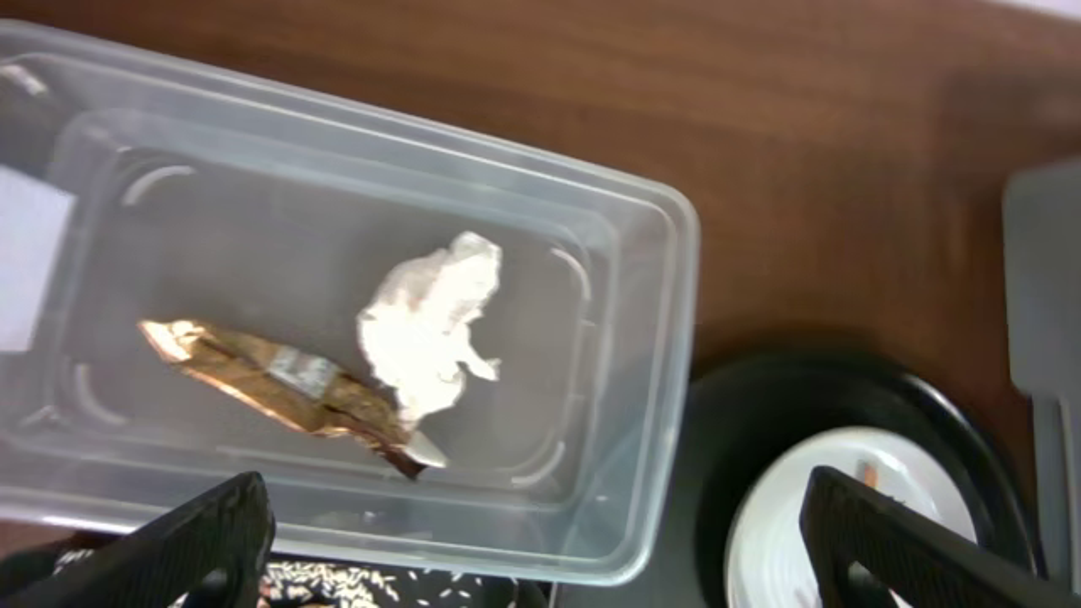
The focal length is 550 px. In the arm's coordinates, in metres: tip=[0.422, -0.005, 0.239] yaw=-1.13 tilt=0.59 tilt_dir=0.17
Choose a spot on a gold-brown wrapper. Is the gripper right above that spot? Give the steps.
Gold-brown wrapper: at (279, 379)
Spot straight below the gripper: (466, 402)
Offset right in the picture ≈ -0.102 m
Offset up in the picture ≈ 0.014 m
Picture right, in the arm's axes = (cos(yaw), sin(yaw)) = (cos(-1.13), sin(-1.13)) = (0.427, -0.904)
Picture up, in the arm's axes = (-sin(yaw), cos(yaw)) = (0.904, 0.427)
Move = offset right × picture right + offset up × picture up = -0.102 × (0.427, -0.904) + 0.014 × (0.904, 0.427) = (-0.031, 0.098) m
Goal = tip + move = (0.422, -0.005) + (-0.031, 0.098) = (0.391, 0.093) m
Distance to move = √((-0.031)² + 0.098²) = 0.103 m
Lined up (within 0.02 m)? 0.103 ≥ 0.02, so no
